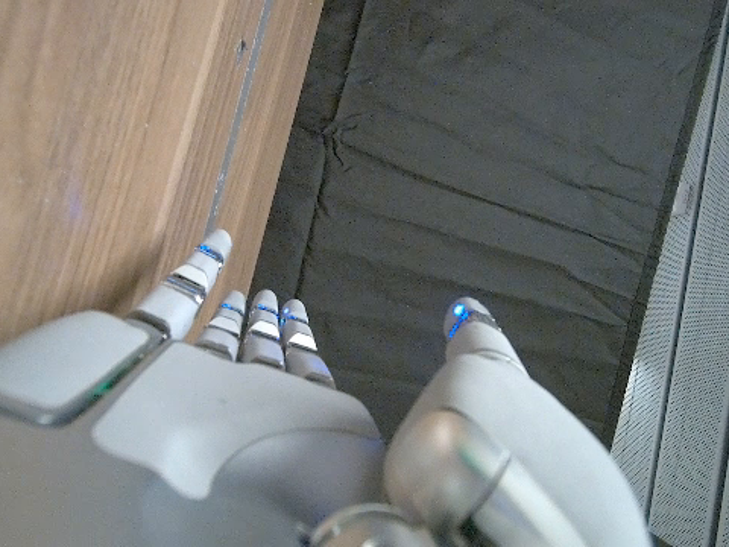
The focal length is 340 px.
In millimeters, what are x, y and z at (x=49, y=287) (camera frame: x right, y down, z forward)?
(-115, 5, 111)

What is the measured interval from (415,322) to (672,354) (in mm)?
1358

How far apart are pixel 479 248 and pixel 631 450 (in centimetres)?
136.7

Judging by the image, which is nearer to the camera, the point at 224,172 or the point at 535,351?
the point at 224,172

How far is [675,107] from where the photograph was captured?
2.740 feet

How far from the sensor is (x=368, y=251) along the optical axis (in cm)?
66.3

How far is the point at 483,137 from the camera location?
2.430 feet

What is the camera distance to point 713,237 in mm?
1432

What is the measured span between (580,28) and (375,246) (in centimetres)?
64.2

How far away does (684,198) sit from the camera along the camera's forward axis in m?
1.568

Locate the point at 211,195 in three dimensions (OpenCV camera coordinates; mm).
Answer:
(-121, -57, 256)

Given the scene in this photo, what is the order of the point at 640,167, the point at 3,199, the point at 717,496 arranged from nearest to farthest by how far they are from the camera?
the point at 3,199, the point at 640,167, the point at 717,496

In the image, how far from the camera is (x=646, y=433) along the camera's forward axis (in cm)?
146.8

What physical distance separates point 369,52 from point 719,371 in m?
1.549

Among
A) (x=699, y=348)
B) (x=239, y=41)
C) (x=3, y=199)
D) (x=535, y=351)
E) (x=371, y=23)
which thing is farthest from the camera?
(x=699, y=348)

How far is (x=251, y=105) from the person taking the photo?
0.991ft

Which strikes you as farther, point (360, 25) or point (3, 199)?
point (360, 25)

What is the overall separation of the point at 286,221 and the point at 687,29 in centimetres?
97.4

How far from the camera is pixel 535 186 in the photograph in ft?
2.518

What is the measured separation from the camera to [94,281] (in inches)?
5.38

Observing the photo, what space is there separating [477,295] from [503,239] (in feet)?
0.406

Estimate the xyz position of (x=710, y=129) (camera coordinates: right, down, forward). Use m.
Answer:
(1.391, -0.537, 1.540)

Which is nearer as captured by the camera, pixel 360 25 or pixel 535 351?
pixel 360 25
